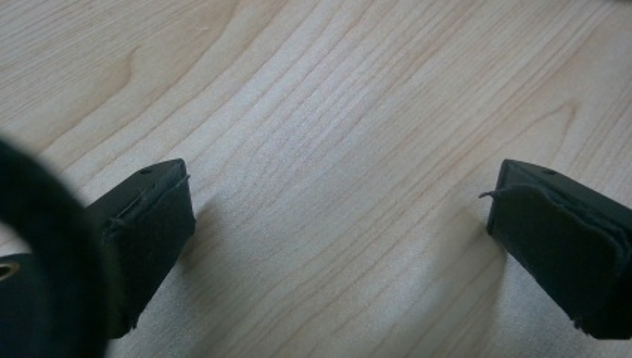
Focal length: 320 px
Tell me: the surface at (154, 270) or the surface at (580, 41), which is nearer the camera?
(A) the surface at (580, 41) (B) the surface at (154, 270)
B
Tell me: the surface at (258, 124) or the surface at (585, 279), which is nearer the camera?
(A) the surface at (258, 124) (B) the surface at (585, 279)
B
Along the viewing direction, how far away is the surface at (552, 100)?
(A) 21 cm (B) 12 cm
B
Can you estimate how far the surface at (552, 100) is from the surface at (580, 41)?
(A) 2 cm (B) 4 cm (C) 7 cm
B
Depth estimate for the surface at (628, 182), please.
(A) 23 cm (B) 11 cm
B
